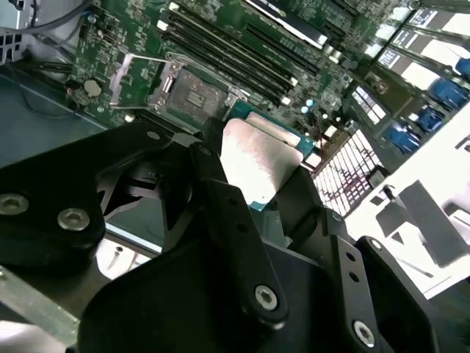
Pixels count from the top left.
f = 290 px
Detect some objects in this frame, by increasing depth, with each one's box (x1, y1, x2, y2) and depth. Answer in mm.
- blue plastic part: [428, 78, 470, 110], 194 mm
- blue plastic part: [416, 107, 444, 133], 211 mm
- blue plastic part: [385, 126, 421, 155], 214 mm
- green computer motherboard: [69, 0, 400, 132], 321 mm

